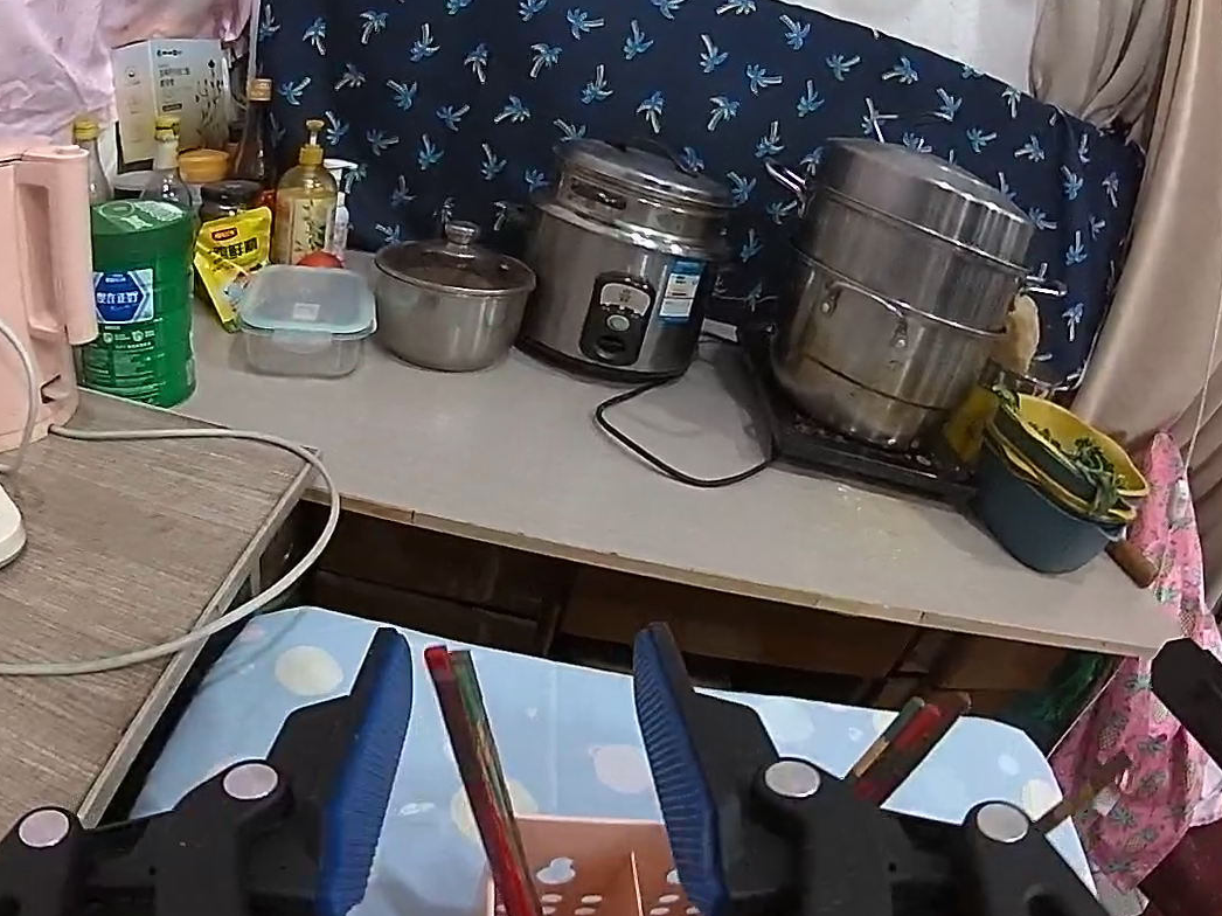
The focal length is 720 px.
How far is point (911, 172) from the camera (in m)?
0.621
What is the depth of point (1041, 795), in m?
0.433
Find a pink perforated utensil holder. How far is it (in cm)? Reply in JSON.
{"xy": [611, 892], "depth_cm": 27.5}
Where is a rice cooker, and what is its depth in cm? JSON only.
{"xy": [624, 248], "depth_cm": 77.2}
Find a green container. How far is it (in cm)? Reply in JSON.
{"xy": [138, 353], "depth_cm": 58.5}
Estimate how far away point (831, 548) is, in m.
0.652
